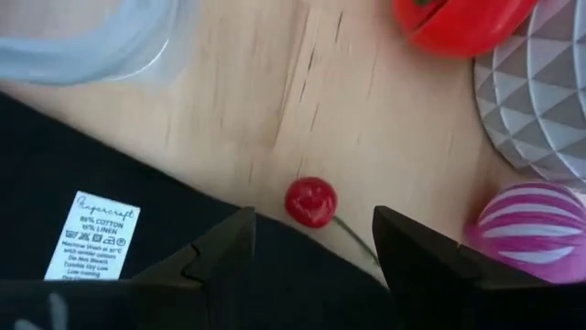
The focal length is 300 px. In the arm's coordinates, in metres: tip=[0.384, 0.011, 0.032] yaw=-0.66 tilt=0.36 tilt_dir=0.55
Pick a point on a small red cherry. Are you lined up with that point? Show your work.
Small red cherry: at (311, 202)
Where the gripper would land: (306, 208)
Gap right in the image ≈ 0.002 m
Gap up in the image ≈ 0.003 m
Image right, in the arm's axes = (cos(yaw), sin(yaw)) = (cos(-0.66), sin(-0.66)) = (0.790, -0.613)
Image up, in the arm's axes = (-sin(yaw), cos(yaw)) = (0.613, 0.790)
Move = gap right · image right + gap up · image up = 0.002 · (0.790, -0.613) + 0.003 · (0.613, 0.790) = (0.003, 0.001) m
Goal = tip + move = (0.384, 0.011) + (0.003, 0.001) = (0.387, 0.012) m
Distance to move = √(0.003² + 0.001²) = 0.003 m
Lined up (within 0.02 m)? 0.003 < 0.02, so yes
